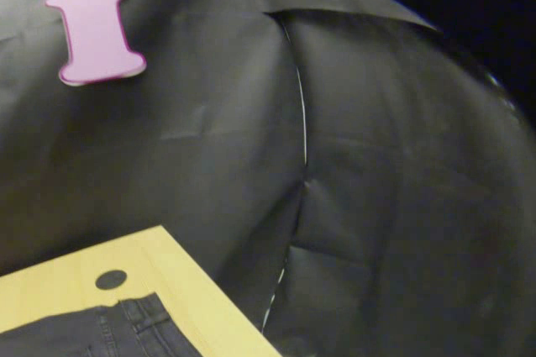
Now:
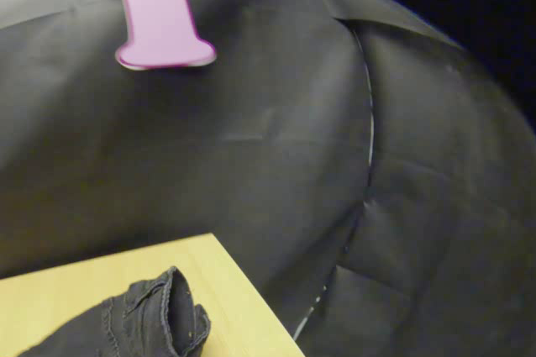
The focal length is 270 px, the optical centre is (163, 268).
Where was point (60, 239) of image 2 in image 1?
[23, 243]
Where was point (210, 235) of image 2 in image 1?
[159, 227]
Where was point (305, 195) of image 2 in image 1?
[244, 181]
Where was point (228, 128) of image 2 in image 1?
[164, 128]
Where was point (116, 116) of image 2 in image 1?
[62, 127]
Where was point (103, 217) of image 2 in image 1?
[60, 219]
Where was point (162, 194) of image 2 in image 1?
[110, 193]
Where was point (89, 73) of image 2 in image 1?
[37, 92]
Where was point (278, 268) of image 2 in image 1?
[229, 252]
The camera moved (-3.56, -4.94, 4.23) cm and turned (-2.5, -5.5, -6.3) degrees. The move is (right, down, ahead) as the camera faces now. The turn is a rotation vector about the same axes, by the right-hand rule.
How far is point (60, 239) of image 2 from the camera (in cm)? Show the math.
Match in image 1: (23, 243)
Lens distortion: too large to triangulate
Depth ≈ 49.6 cm
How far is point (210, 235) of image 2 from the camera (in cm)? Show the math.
Match in image 1: (159, 227)
Lens distortion: too large to triangulate
Depth ≈ 54.9 cm
